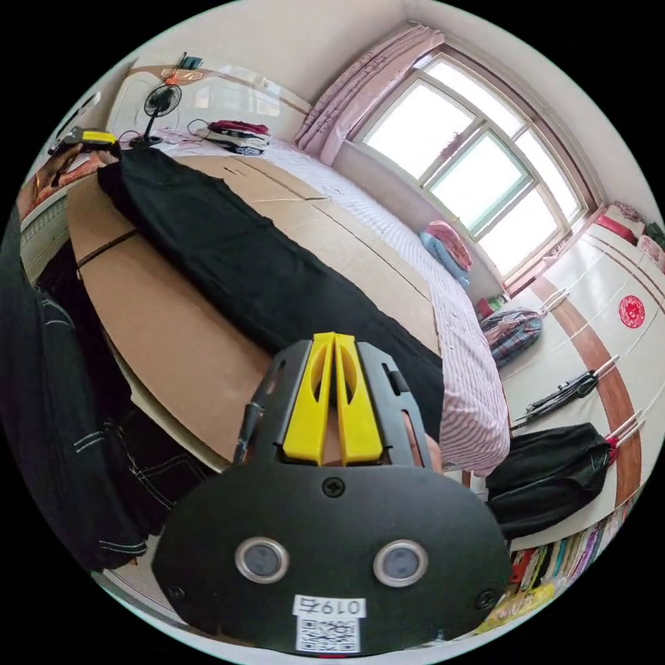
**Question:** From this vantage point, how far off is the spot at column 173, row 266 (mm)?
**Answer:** approx. 221 millimeters

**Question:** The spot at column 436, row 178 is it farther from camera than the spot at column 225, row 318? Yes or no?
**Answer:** yes

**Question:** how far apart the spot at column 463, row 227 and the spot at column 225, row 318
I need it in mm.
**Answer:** approx. 2859 millimeters

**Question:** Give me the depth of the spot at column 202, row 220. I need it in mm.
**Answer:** approx. 289 millimeters

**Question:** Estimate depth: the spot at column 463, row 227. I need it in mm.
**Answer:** approx. 1956 millimeters

